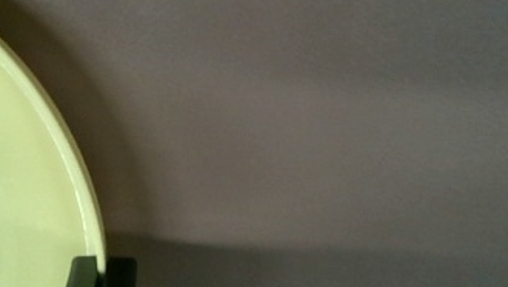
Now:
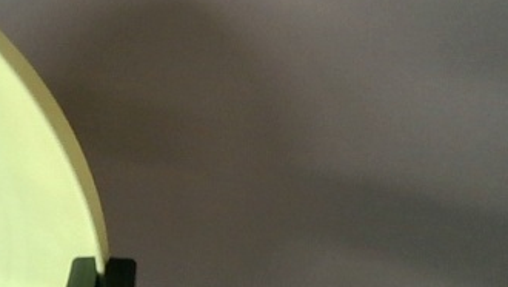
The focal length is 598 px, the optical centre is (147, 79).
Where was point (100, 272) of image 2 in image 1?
on the gripper
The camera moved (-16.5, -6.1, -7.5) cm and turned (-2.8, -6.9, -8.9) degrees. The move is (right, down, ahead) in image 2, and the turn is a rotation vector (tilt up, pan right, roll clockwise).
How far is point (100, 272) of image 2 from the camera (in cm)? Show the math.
Match in image 1: it moves with the camera, so can't triangulate
Estimated depth ≈ 14.8 cm
